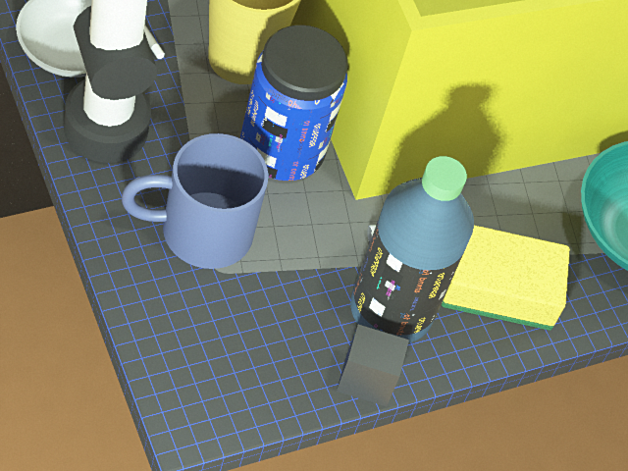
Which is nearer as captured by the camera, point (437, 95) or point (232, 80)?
point (437, 95)

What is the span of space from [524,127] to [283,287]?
24.5cm

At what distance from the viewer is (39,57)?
1461 mm

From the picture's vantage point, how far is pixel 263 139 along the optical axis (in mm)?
1401

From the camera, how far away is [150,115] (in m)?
1.417

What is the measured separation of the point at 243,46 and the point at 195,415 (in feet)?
1.059

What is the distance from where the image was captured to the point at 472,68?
133.2cm

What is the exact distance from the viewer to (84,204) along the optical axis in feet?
4.580

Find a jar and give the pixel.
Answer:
[295, 100]

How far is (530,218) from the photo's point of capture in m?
1.464

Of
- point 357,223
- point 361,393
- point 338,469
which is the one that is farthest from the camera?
point 338,469

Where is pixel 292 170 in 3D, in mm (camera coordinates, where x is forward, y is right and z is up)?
(1424, -17, 54)

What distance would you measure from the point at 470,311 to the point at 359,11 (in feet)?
0.846

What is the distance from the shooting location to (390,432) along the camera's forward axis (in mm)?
2343

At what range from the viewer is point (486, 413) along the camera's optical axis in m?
2.384

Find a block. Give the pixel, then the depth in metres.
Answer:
[372, 365], 1.301 metres

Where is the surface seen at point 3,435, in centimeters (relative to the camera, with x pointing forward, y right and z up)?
(224.5, -40.4, -26.0)

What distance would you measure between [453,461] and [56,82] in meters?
1.059

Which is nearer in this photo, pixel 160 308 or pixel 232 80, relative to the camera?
pixel 160 308
